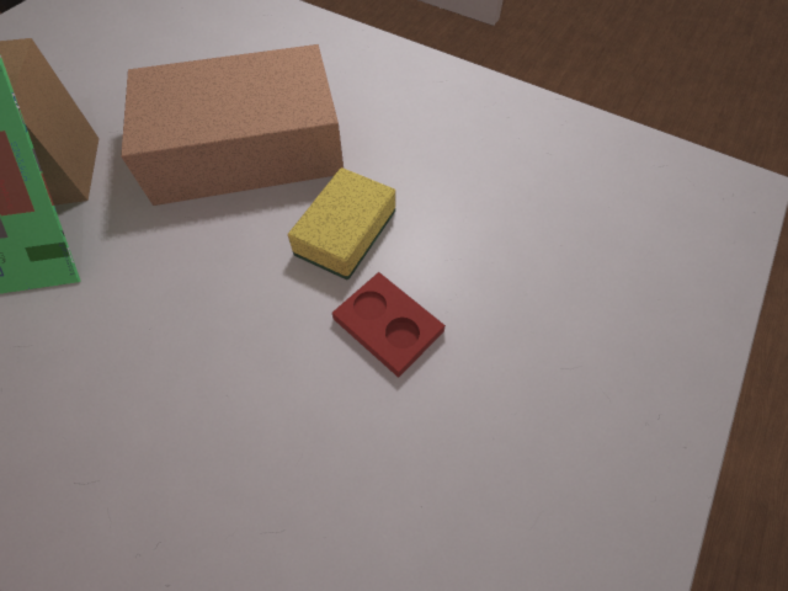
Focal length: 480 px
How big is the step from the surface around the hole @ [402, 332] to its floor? ~10 millimetres
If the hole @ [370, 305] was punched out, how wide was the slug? ~31 millimetres
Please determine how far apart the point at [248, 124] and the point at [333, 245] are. ~152 millimetres
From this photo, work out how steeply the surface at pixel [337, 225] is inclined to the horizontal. ~0°
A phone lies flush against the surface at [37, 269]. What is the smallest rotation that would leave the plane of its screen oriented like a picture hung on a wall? ~41°
